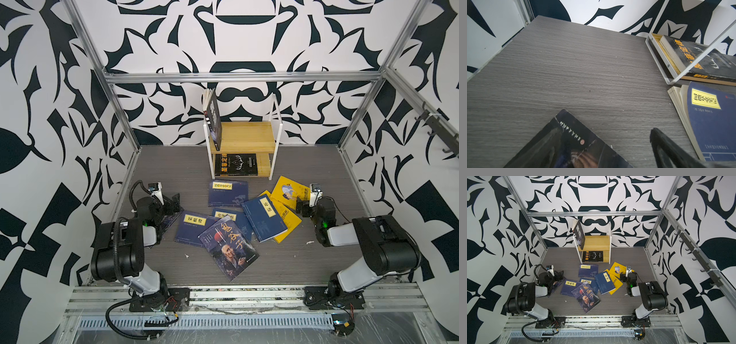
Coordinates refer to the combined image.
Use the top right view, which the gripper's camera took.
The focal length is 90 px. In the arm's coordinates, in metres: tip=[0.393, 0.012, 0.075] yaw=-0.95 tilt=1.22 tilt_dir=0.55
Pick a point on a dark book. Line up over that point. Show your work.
Dark book: pixel (568, 145)
Going straight down, the gripper lands at: (598, 144)
Error right in the picture ≈ -0.037 m
Error up in the picture ≈ -0.003 m
Picture right, in the arm's axes = (cos(yaw), sin(yaw)) = (cos(-0.95), sin(-0.95)) = (0.582, -0.813)
Picture up, in the arm's axes = (-sin(yaw), cos(yaw)) = (0.813, 0.582)
Move = error right · picture right + error up · picture up = -0.037 · (0.582, -0.813) + (-0.003) · (0.813, 0.582) = (-0.024, 0.028) m
New position = tip + move = (0.393, 0.012) + (-0.024, 0.028) = (0.369, 0.040) m
Length of the move = √((-0.024)² + 0.028²) = 0.037 m
Lined up to begin with (within 0.02 m)? 0.037 ≥ 0.02, so no
